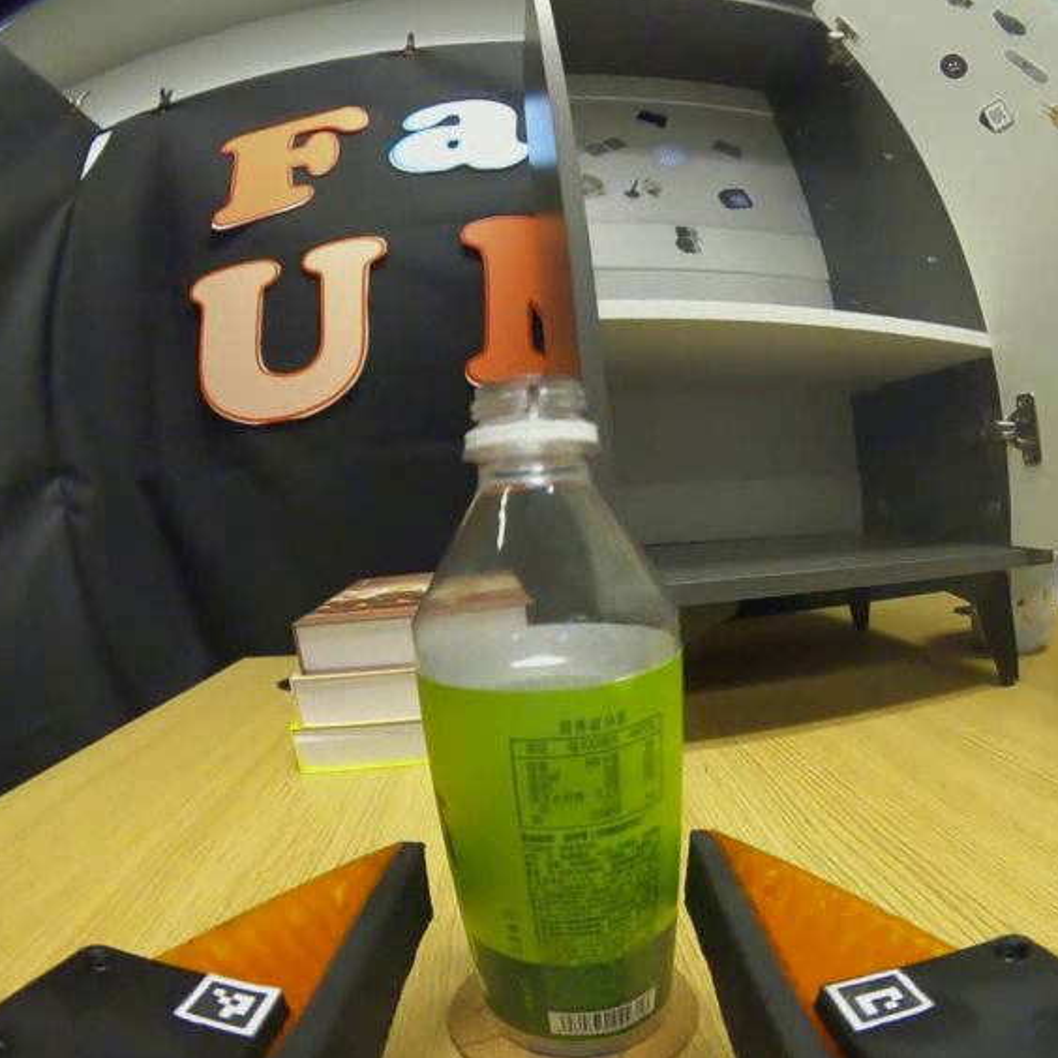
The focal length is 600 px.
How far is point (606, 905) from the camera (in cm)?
11.2
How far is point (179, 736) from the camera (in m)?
0.445
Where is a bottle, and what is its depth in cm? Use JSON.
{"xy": [543, 619], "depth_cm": 11.2}
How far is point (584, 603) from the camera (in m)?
0.113
